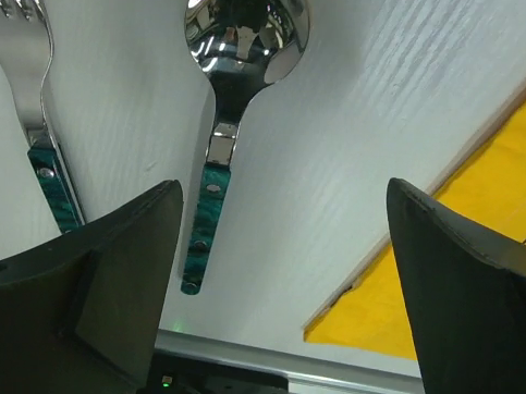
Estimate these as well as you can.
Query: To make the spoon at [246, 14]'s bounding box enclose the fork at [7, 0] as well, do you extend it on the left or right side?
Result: Left.
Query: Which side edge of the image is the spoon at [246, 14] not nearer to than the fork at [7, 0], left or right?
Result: Left.
